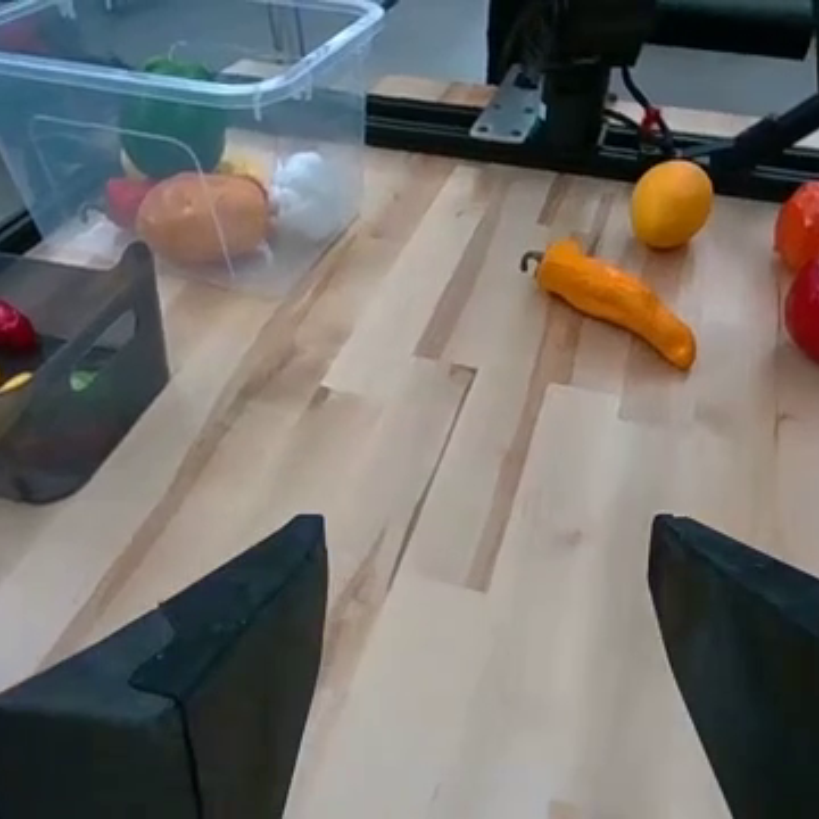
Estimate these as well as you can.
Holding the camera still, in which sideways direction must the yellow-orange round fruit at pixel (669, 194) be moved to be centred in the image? Left
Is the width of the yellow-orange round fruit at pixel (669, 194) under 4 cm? Nope
